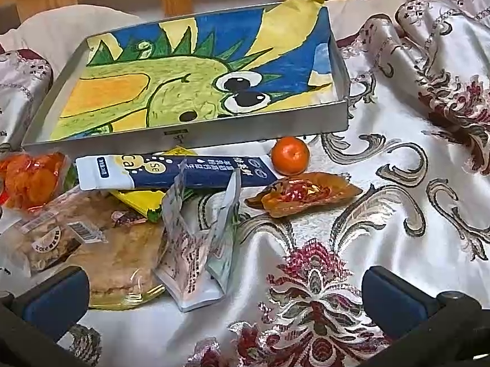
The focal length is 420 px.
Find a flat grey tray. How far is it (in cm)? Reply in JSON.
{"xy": [334, 119], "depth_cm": 38.4}
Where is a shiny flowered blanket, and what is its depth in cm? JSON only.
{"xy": [475, 209], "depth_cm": 26.8}
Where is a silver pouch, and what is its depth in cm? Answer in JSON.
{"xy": [201, 254], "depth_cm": 26.5}
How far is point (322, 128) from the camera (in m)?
0.393
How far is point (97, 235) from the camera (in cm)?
29.6
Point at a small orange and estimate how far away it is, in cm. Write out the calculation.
Position in the image: (290, 155)
Opposite edges: (270, 156), (309, 156)
Span in pixels = 309 - 270 = 39 px
Physical span ~ 3.5 cm
Distance from the camera = focal length * physical span / span in pixels = 420 * 3.5 / 39 = 37.7 cm
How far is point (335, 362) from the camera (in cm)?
20.0
